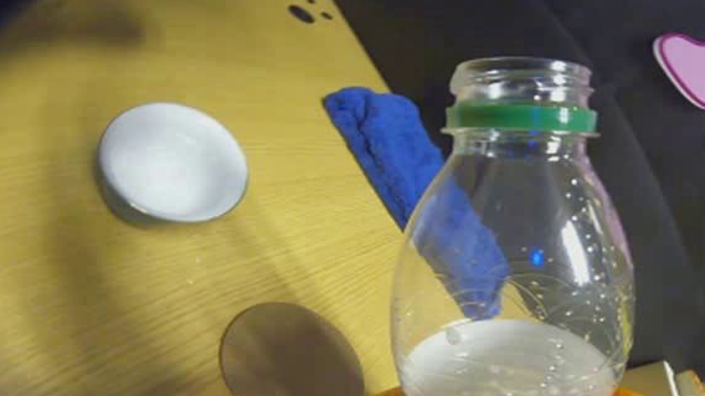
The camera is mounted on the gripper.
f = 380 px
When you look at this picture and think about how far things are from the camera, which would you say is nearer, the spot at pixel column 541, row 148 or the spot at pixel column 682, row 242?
The spot at pixel column 541, row 148.
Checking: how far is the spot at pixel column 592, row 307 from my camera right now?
2.8 inches.
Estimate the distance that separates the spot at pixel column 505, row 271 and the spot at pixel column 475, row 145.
1.4 inches.
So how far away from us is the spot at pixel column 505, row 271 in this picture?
3.0 inches.
